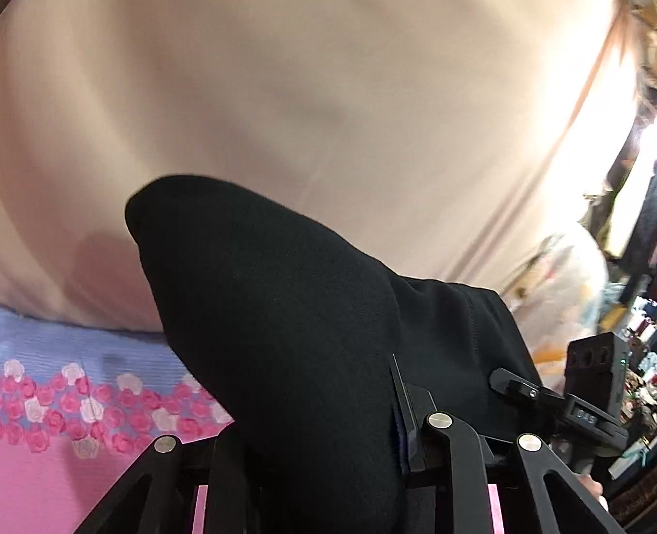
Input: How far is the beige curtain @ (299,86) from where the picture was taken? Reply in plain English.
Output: The camera is 20.8 cm from the beige curtain @ (299,86).
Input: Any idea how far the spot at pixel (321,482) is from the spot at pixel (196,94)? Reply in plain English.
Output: About 24.2 cm apart.
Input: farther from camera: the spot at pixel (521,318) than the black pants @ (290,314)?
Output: Yes.
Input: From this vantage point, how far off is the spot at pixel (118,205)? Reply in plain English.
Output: Estimated at 20.6 cm.
